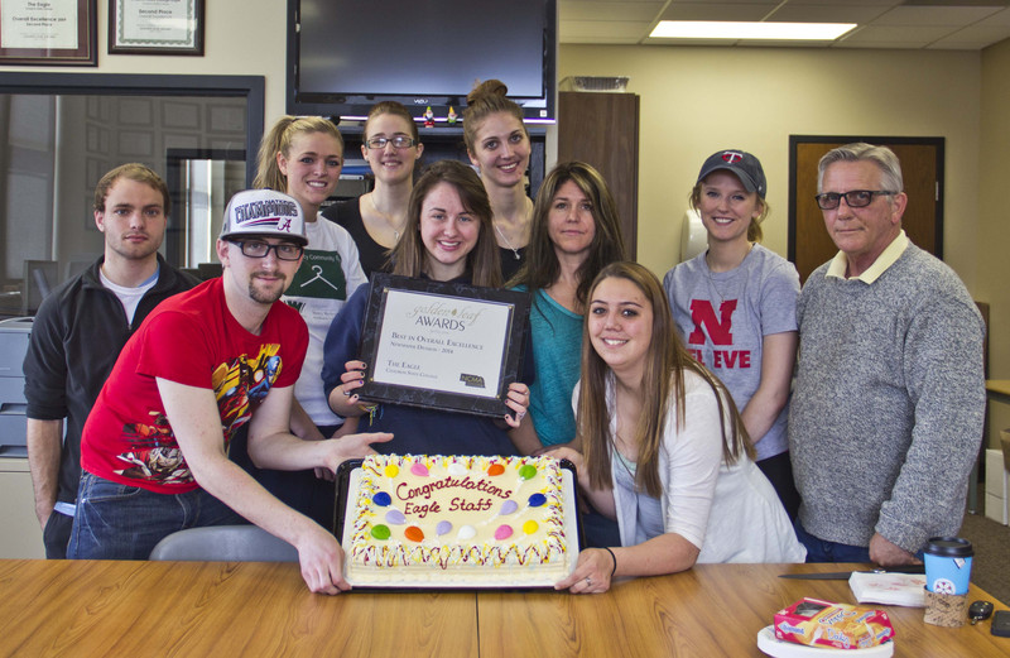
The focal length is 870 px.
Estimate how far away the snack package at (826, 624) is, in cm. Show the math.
Opposite edges: (774, 616), (893, 636)
Real size ~ 21.1 cm
Size in the image = sqrt((893 - 774)**2 + (636 - 616)**2) = 121 px
Depth = focal length * real size / size in the image = 870 * 21.1 / 121 = 151.7 cm
